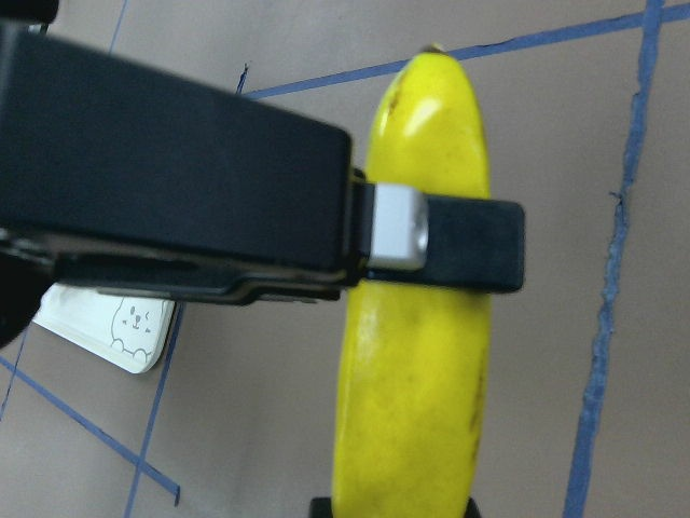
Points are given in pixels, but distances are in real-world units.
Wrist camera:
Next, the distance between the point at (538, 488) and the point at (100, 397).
499 mm.
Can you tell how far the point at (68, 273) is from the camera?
129 mm.
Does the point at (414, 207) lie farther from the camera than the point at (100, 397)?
No.
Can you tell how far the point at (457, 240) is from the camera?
104 mm.
